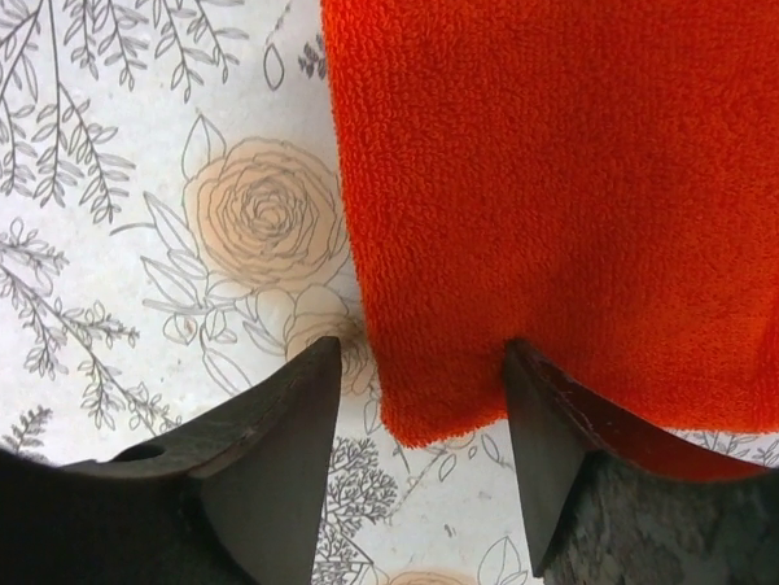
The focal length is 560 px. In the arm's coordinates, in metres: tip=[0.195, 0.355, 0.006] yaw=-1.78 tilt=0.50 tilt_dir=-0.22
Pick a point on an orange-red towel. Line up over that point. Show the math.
Orange-red towel: at (653, 143)
Spot straight below the gripper: (420, 345)
Error right in the picture: about 0.051 m
Error up in the picture: about 0.055 m
Picture right, in the arm's axes = (cos(yaw), sin(yaw)) = (cos(-1.78), sin(-1.78)) = (-0.208, -0.978)
Picture up, in the arm's axes = (-sin(yaw), cos(yaw)) = (0.978, -0.208)
Move = error right * picture right + error up * picture up = 0.051 * (-0.208, -0.978) + 0.055 * (0.978, -0.208) = (0.043, -0.061) m
Goal = tip + move = (0.195, 0.355) + (0.043, -0.061) = (0.238, 0.294) m
Length of the move = sqrt(0.043^2 + (-0.061)^2) = 0.075 m
Lined up already (within 0.02 m)? 0.075 >= 0.02, so no
